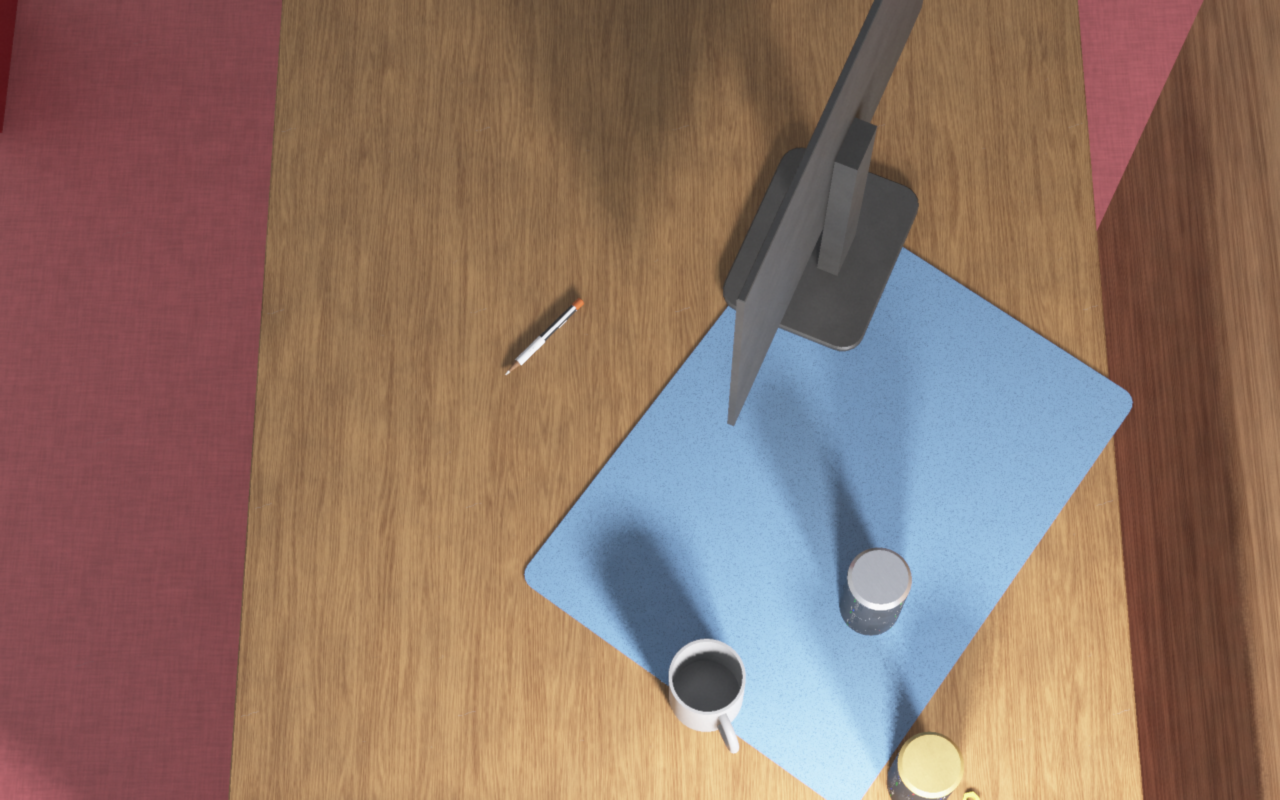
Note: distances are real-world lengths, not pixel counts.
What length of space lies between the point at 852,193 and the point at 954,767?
595mm

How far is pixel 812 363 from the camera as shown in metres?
2.341

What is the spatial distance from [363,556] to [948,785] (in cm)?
67.8

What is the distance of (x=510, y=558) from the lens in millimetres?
2271

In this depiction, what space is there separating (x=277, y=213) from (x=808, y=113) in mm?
633

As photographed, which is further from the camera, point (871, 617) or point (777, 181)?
point (777, 181)

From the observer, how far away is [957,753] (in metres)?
2.070

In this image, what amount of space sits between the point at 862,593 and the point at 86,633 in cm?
150.7

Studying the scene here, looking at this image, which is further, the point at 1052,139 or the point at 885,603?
the point at 1052,139

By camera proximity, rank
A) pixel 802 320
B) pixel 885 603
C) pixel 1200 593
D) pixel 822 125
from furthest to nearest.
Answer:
pixel 1200 593 > pixel 802 320 > pixel 885 603 > pixel 822 125

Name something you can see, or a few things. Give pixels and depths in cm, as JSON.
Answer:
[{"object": "can", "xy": [875, 591], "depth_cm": 212.5}]

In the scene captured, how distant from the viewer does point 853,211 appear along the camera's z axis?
7.367 ft

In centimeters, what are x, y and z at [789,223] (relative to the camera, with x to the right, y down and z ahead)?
(14.1, -16.7, 196.7)

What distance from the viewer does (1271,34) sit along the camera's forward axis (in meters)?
2.321

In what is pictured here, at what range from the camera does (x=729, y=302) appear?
2.358m

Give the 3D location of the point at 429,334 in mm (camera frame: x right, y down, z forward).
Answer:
(-239, -74, 2362)

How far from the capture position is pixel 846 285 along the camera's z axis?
7.750ft

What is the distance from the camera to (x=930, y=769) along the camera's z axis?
6.774 feet
